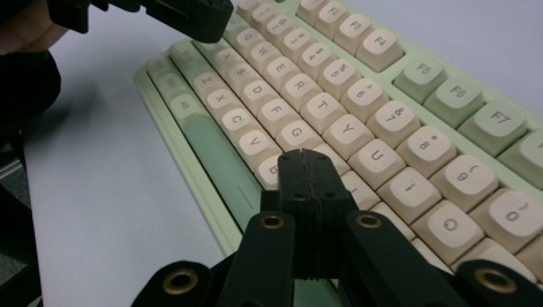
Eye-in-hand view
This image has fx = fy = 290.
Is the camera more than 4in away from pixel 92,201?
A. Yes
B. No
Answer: A. Yes
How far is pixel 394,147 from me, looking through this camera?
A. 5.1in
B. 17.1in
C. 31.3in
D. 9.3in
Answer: A. 5.1in
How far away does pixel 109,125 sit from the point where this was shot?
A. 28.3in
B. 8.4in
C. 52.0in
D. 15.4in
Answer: B. 8.4in
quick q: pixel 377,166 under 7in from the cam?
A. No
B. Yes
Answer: B. Yes
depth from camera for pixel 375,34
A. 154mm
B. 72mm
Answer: A. 154mm
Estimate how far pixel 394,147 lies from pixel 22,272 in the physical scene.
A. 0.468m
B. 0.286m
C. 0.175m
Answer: A. 0.468m
